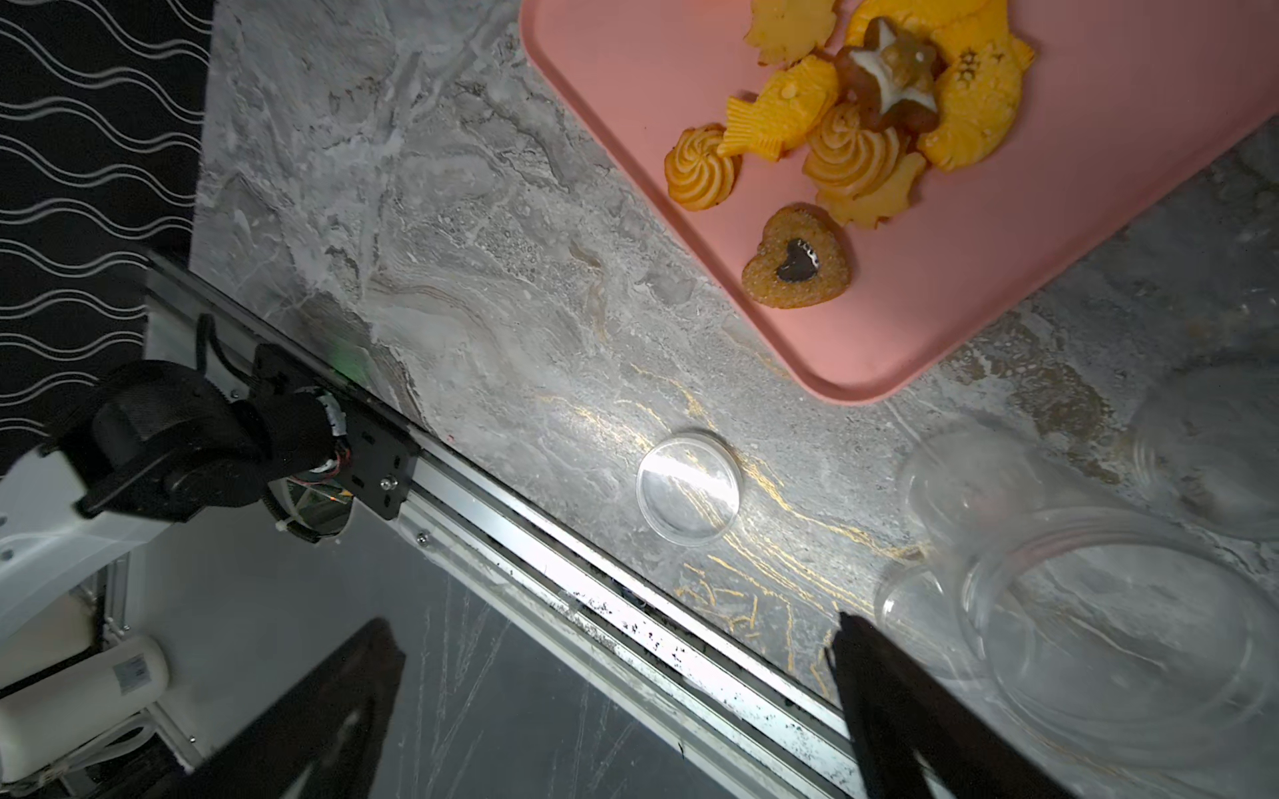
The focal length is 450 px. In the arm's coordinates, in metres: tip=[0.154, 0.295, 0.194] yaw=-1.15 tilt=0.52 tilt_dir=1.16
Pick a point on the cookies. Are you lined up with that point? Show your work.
Cookies: pixel (872, 118)
Going straight down, the gripper lands at: (736, 456)
Error right in the image ≈ 0.058 m
Error up in the image ≈ 0.150 m
Image right, in the arm's axes = (cos(yaw), sin(yaw)) = (cos(-1.15), sin(-1.15)) = (0.408, -0.913)
Image up, in the arm's axes = (-sin(yaw), cos(yaw)) = (0.913, 0.408)
Move = error right · image right + error up · image up = 0.058 · (0.408, -0.913) + 0.150 · (0.913, 0.408) = (0.161, 0.008) m
New position = tip + move = (0.154, 0.295) + (0.161, 0.008) = (0.315, 0.303) m
Distance to move = √(0.161² + 0.008²) = 0.161 m
Lined up (within 0.02 m)? 0.161 ≥ 0.02, so no
